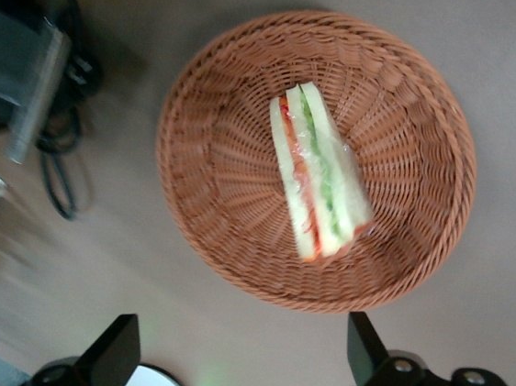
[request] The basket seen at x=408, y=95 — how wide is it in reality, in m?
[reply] Roughly 0.29 metres.
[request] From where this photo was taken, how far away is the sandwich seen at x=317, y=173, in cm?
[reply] Roughly 28 centimetres.
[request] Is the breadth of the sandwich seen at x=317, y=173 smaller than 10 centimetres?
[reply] Yes.
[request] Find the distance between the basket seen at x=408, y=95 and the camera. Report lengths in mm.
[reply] Roughly 295 millimetres.
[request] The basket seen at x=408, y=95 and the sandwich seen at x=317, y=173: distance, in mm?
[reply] Roughly 104 millimetres.
